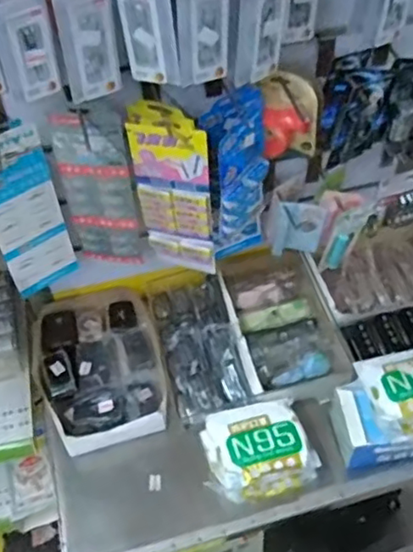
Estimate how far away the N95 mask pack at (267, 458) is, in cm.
90.9
